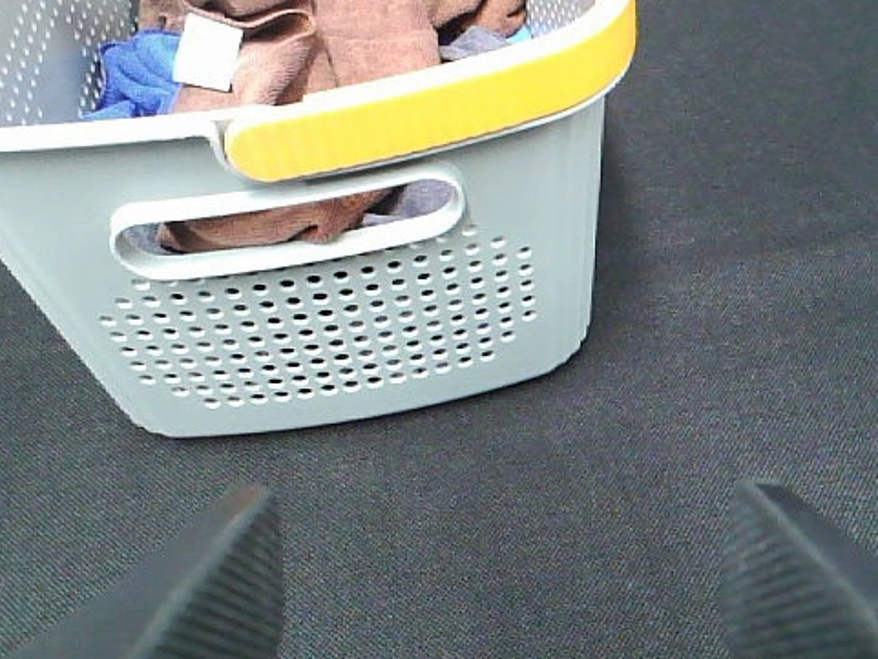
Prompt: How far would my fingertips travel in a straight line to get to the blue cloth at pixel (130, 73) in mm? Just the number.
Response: 442

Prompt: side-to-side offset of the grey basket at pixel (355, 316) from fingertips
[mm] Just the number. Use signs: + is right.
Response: -55

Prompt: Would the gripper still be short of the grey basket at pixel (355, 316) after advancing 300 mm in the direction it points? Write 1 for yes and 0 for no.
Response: 0

